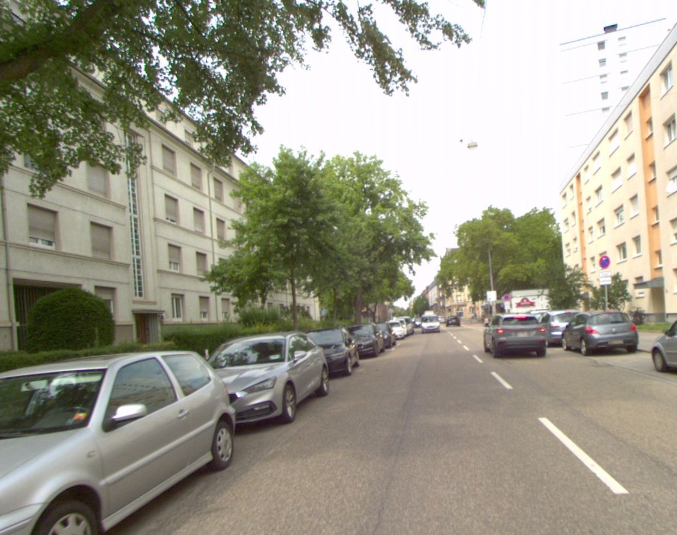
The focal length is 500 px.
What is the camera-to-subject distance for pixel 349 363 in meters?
14.4

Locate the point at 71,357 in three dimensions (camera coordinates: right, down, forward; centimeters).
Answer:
(-592, 214, 1258)

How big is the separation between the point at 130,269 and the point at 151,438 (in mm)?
25686

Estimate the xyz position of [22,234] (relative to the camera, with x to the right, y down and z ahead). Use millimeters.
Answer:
(-11677, -1074, 21855)

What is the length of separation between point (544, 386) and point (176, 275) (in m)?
26.7

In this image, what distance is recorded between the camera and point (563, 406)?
7898mm

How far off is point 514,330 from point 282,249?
14306 mm

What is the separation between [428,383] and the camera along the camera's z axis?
37.9 feet

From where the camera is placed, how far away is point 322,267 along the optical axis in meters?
29.5

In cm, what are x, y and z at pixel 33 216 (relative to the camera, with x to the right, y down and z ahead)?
(-1174, -187, 2280)

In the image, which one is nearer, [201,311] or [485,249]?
[201,311]

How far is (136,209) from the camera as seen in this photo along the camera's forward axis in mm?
29680

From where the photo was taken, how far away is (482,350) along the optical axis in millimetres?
21159

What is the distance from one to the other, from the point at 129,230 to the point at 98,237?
104 inches

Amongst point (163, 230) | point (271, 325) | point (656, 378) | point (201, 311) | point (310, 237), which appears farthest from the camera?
point (201, 311)

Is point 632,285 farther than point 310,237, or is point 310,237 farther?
point 632,285

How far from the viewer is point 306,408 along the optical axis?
992 cm

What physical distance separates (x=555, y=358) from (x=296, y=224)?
13.3 meters

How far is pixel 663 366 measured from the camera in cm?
1013

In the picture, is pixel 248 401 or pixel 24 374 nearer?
pixel 248 401

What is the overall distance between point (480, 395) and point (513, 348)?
574cm

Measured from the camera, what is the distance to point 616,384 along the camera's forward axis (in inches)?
382

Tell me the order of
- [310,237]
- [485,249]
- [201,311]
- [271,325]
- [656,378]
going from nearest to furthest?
[656,378], [310,237], [271,325], [201,311], [485,249]
